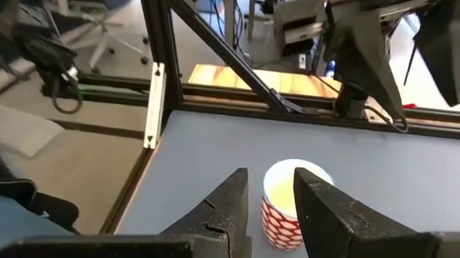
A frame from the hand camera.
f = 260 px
The gripper's remaining advance to be level with the red-and-white patterned mug at (281, 226) is 140 millimetres.
In the wrist camera image, the vertical offset of the red-and-white patterned mug at (281, 226) from the gripper's pointing line is 140 millimetres down.
The horizontal offset in the image from the tool tip to the red-and-white patterned mug at (281, 226) is 22 millimetres right.
